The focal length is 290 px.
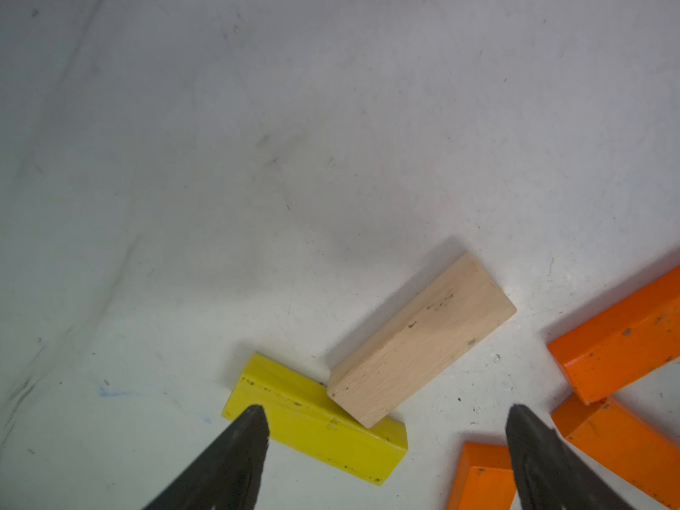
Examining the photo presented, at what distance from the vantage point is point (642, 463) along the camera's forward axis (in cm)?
12.5

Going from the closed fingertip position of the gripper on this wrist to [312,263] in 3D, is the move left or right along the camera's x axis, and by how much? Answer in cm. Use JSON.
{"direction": "left", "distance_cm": 2.5}

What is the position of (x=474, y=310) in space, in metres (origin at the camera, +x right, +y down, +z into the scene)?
(0.056, 0.021, 0.112)

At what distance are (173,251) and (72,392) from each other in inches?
3.99

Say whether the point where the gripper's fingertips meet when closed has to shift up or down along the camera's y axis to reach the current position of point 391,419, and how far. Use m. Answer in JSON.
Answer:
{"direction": "down", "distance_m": 0.032}

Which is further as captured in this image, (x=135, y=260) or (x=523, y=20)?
(x=135, y=260)

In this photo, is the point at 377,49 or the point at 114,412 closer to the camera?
the point at 377,49

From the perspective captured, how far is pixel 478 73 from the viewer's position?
0.324 feet

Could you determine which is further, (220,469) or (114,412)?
(114,412)

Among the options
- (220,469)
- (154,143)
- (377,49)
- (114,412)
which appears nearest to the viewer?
(220,469)

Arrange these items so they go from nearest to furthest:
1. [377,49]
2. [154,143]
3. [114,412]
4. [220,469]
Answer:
[220,469]
[377,49]
[154,143]
[114,412]

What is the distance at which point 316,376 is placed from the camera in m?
0.15

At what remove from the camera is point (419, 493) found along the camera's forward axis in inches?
6.62

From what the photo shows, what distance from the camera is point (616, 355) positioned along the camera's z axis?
0.362ft

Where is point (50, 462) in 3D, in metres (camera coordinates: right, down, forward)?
(-0.164, 0.112, 0.191)

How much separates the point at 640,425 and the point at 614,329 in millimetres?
55

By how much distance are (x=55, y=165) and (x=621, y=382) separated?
10.15 inches

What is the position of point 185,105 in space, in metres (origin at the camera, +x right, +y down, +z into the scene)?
(-0.057, -0.053, 0.119)

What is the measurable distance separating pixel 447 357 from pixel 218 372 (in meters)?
0.12

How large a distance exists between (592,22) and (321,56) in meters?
0.10

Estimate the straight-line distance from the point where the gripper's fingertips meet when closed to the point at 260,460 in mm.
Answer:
41

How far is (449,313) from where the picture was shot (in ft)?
0.38

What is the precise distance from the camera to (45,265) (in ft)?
0.49

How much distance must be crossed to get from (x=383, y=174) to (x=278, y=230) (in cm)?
5.0

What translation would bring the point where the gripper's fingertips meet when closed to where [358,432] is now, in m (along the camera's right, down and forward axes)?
(-0.004, 0.031, 0.047)

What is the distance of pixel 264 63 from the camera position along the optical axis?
109mm

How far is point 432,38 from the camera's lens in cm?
9.8
